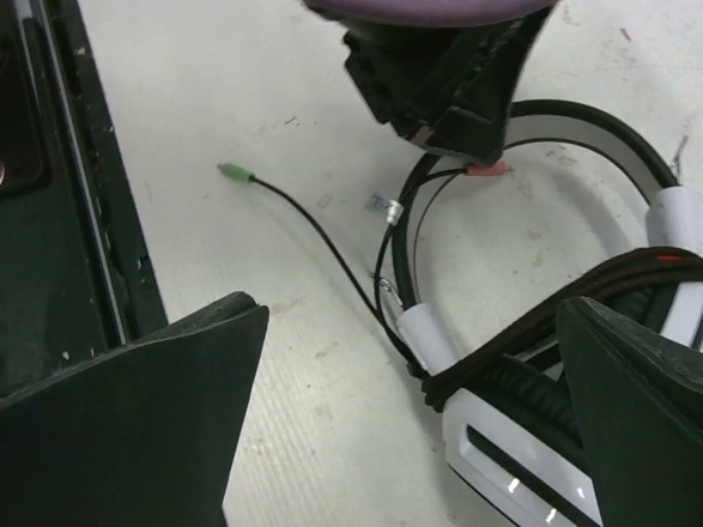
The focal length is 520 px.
<question>how far is the black-and-white headset away from the gripper tips</question>
<answer>82 millimeters</answer>
<question>How long is a straight line from the fingertips to the green plug?</question>
<answer>219 millimeters</answer>
